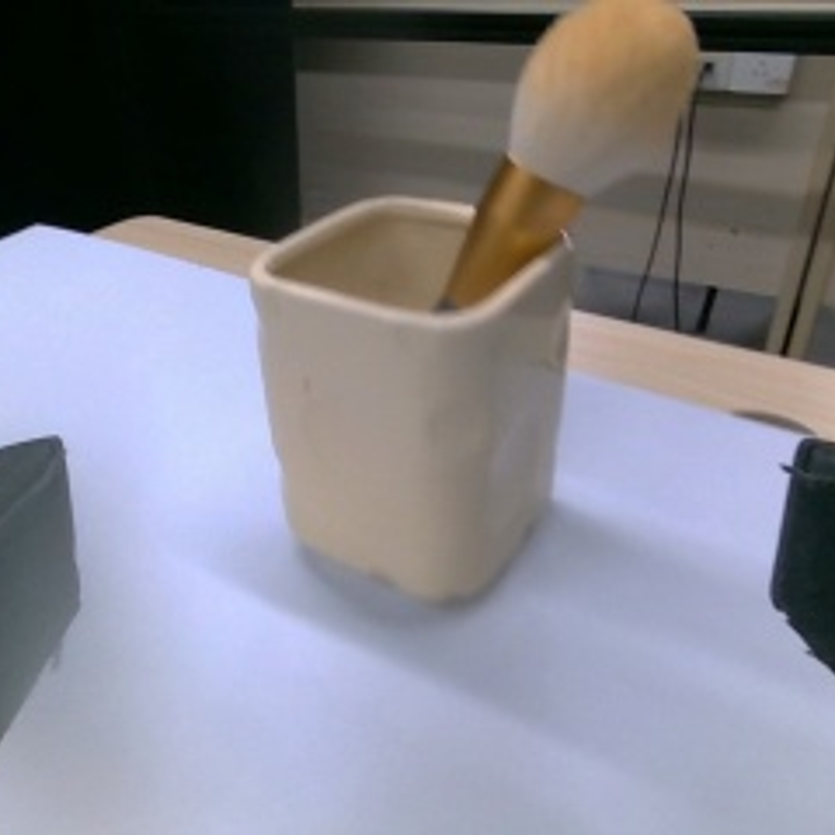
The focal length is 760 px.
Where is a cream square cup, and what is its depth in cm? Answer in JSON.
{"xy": [412, 391], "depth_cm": 20.2}
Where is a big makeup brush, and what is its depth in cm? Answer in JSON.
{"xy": [607, 81], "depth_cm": 19.1}
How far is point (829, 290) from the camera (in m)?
1.31
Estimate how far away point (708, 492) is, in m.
0.29
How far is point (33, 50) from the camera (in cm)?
136.3
